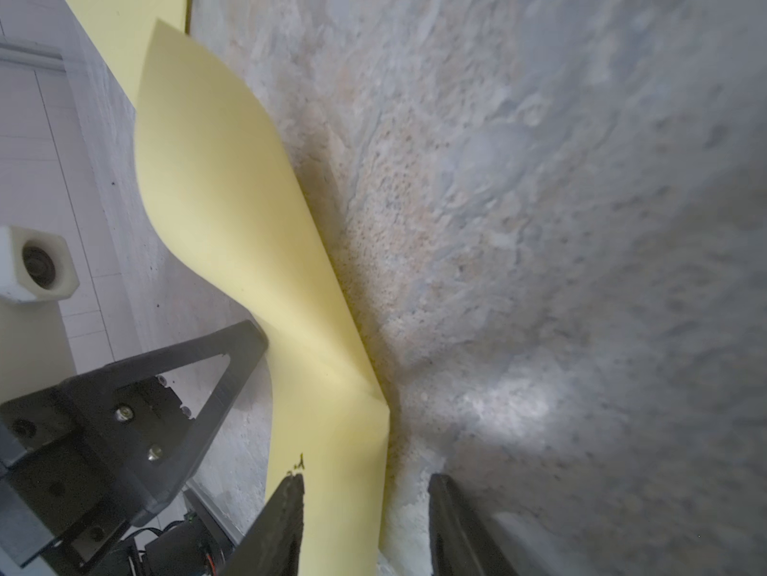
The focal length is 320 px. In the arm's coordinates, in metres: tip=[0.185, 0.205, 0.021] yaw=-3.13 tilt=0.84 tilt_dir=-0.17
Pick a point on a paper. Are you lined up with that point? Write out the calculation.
Paper: pixel (119, 22)
Where the gripper would land if lowered vertically: (403, 460)
Error right in the image ≈ -0.177 m
Error up in the image ≈ 0.153 m
Image right, in the arm's axes = (cos(yaw), sin(yaw)) = (cos(-3.13), sin(-3.13)) = (-1.000, -0.012)
Image up, in the arm's axes = (-sin(yaw), cos(yaw)) = (0.012, -1.000)
Move = error right × image right + error up × image up = -0.177 × (-1.000, -0.012) + 0.153 × (0.012, -1.000) = (0.179, -0.151) m
Goal = tip + move = (0.185, 0.205) + (0.179, -0.151) = (0.364, 0.054) m
Length of the move = √(0.179² + (-0.151)²) = 0.234 m
Lined up (within 0.02 m)? 0.234 ≥ 0.02, so no
